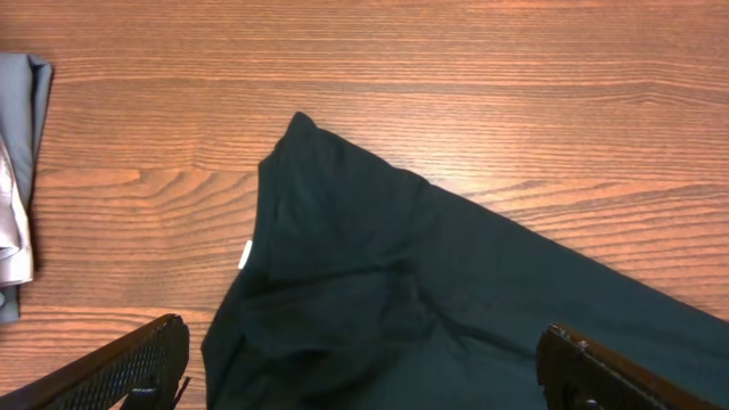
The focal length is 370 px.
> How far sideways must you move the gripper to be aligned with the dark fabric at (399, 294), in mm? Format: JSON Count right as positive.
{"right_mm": 29}
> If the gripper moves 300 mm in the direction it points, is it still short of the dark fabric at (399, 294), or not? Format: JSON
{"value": false}
